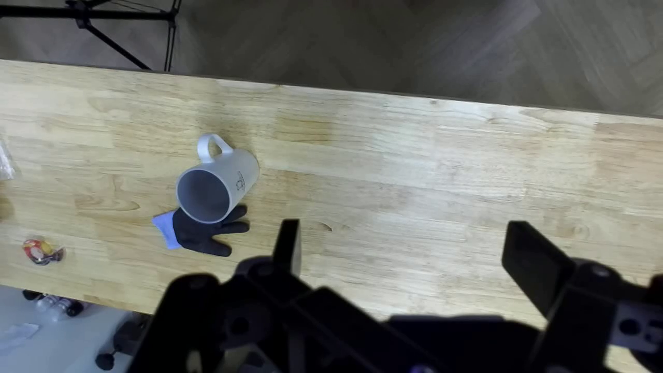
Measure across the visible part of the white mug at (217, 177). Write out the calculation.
Real span ~ 12.5 cm
Opposite edges: (195, 220), (233, 149)
Apparent span = sqrt((233 - 195)**2 + (220 - 149)**2) = 81 px
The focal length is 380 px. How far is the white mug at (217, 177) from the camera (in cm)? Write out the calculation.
Distance from the camera = focal length * real span / apparent span = 380 * 12.5 / 81 = 58.6 cm
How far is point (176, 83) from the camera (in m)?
0.61
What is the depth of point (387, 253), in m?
0.66
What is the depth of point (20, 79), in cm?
66.6
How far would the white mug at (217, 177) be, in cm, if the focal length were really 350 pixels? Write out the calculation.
Distance from the camera = focal length * real span / apparent span = 350 * 12.5 / 81 = 54.0 cm
